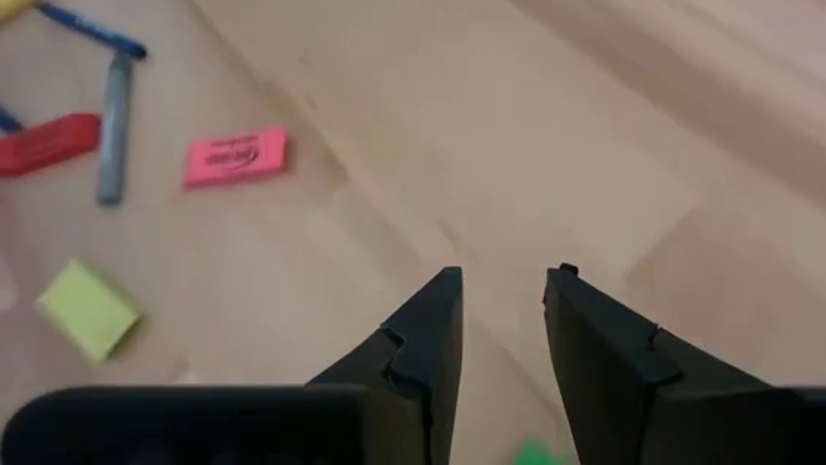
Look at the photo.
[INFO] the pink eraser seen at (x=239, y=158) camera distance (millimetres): 204
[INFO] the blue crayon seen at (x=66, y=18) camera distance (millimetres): 260
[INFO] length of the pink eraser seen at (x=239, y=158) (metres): 0.05
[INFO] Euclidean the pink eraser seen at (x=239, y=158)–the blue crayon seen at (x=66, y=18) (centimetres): 16
